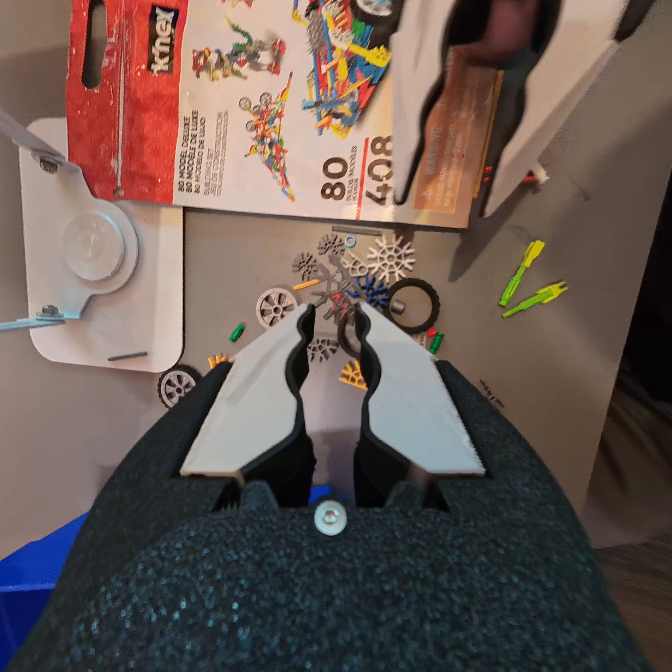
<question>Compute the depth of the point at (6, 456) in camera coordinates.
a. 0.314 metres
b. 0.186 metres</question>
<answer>a</answer>
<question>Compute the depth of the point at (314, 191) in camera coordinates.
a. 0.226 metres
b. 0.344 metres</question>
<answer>a</answer>
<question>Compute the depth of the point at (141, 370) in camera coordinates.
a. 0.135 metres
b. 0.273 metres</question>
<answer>b</answer>
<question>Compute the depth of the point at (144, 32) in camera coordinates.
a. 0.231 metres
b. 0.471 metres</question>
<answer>a</answer>
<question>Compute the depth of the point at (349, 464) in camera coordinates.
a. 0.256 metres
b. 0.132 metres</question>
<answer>a</answer>
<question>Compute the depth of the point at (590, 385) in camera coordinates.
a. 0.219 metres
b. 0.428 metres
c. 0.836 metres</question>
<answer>a</answer>
